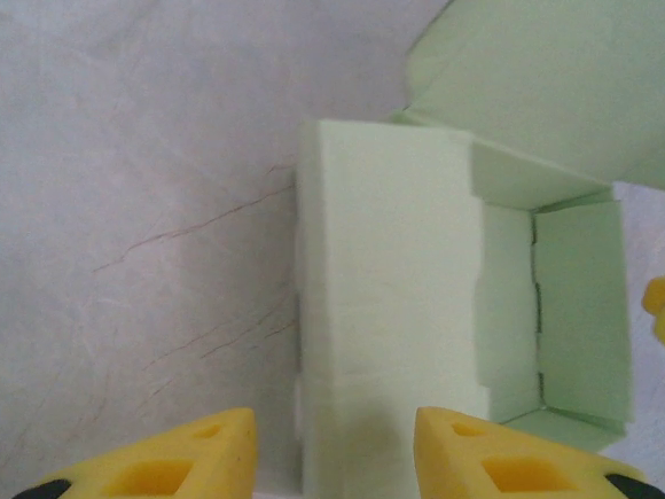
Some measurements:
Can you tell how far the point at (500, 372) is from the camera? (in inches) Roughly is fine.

8 in

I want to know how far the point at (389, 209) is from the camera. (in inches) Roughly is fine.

4 in

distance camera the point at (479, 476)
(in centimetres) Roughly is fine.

6 cm

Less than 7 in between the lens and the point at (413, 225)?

yep

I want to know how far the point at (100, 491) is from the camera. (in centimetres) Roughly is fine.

6 cm

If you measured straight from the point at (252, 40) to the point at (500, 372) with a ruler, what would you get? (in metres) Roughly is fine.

0.17 m

